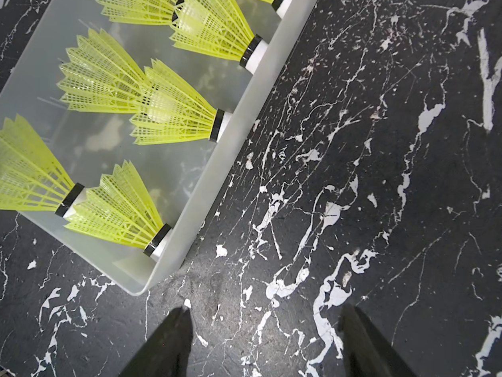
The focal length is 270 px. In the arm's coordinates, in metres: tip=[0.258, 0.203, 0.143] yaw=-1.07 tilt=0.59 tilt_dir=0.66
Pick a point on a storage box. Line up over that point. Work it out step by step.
Storage box: pixel (183, 170)
Where the gripper would land: (284, 252)
Gap right in the image: about -0.091 m
Gap up in the image: about 0.066 m
Image right, in the arm's axes = (cos(yaw), sin(yaw)) = (cos(-1.07), sin(-1.07)) = (0.480, -0.877)
Image up, in the arm's axes = (-sin(yaw), cos(yaw)) = (0.877, 0.480)
Move = gap right * image right + gap up * image up = -0.091 * (0.480, -0.877) + 0.066 * (0.877, 0.480) = (0.014, 0.111) m
Target = tip + move = (0.258, 0.203) + (0.014, 0.111) = (0.272, 0.314) m
Distance to move = sqrt(0.014^2 + 0.111^2) = 0.112 m
Already lined up (within 0.02 m)? 0.112 >= 0.02, so no
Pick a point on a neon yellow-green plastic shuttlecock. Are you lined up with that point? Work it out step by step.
Neon yellow-green plastic shuttlecock: pixel (116, 215)
Where the gripper would land: (284, 252)
Gap right in the image: about -0.118 m
Gap up in the image: about 0.029 m
Image right, in the arm's axes = (cos(yaw), sin(yaw)) = (cos(-1.07), sin(-1.07)) = (0.480, -0.877)
Image up, in the arm's axes = (-sin(yaw), cos(yaw)) = (0.877, 0.480)
Move = gap right * image right + gap up * image up = -0.118 * (0.480, -0.877) + 0.029 * (0.877, 0.480) = (-0.031, 0.117) m
Target = tip + move = (0.258, 0.203) + (-0.031, 0.117) = (0.227, 0.320) m
Distance to move = sqrt((-0.031)^2 + 0.117^2) = 0.121 m
Lined up (within 0.02 m)? 0.121 >= 0.02, so no
